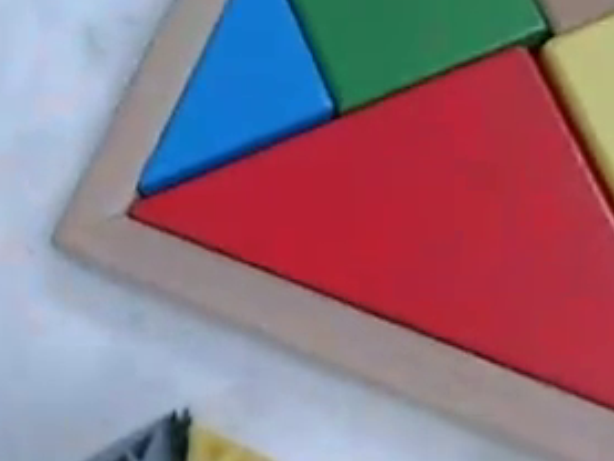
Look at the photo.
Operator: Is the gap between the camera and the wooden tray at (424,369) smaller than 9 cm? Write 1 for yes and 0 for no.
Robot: 0
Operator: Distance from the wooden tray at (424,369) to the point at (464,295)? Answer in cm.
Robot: ~1.3 cm
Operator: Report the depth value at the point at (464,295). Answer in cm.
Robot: ~15.3 cm
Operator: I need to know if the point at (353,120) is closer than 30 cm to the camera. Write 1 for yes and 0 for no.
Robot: 1
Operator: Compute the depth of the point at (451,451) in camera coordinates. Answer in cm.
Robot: ~15.0 cm
